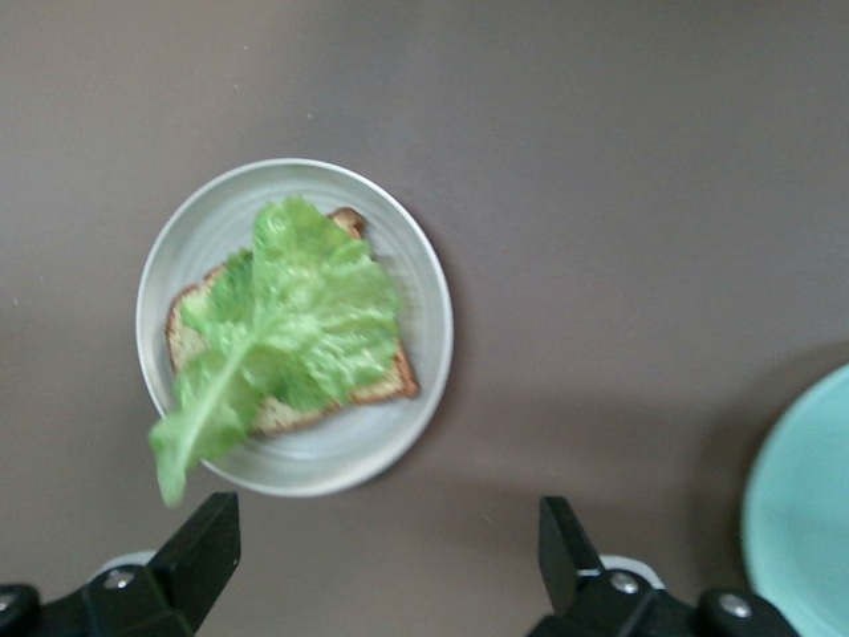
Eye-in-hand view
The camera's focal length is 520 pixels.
Measured from the gripper's fingertips, the farther of the lettuce at <296, 319> and the mint-green plate at <797, 491> is the mint-green plate.
If the robot picked up the bread at <275, 418>, it would carry it to the mint-green plate at <797, 491> by moving it to the right in the frame.
The vertical direction in the picture that takes the bread at <275, 418> to the lettuce at <296, 319> is up.
